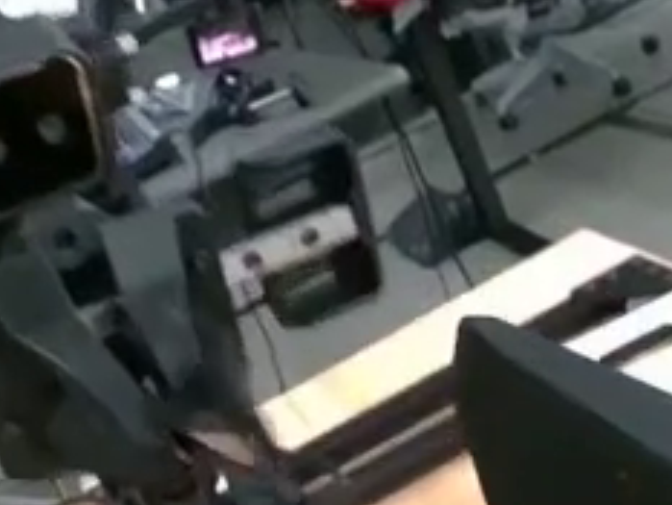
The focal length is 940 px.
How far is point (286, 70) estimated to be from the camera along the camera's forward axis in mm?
1189

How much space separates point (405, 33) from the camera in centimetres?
258.1

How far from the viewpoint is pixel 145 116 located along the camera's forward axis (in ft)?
3.96

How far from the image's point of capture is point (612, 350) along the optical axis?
59.1cm

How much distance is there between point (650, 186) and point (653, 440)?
2928 millimetres

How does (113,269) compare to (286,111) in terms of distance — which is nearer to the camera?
(113,269)

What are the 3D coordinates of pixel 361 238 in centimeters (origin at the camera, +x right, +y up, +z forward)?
(0.7, 0.5, 30.1)

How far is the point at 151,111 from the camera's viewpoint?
123.1 cm

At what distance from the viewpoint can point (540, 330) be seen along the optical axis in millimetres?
729

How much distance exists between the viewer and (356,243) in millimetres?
304

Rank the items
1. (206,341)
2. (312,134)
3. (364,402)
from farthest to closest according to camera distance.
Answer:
(364,402) > (312,134) > (206,341)

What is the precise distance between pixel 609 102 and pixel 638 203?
0.81 metres

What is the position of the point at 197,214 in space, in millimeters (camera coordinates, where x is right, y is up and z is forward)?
(-39, 11, 259)

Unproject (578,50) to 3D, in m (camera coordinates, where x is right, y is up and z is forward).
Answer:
(0.895, 0.773, 3.726)

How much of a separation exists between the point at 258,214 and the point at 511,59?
3.60 metres

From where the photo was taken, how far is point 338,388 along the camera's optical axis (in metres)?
0.79

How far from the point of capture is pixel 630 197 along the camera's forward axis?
2.87 m

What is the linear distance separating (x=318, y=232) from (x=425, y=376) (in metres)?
0.46

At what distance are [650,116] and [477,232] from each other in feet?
2.67

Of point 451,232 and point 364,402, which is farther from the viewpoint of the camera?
point 451,232

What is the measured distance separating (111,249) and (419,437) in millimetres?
470

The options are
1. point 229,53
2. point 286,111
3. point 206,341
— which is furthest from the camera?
point 229,53

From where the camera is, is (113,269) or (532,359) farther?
(113,269)
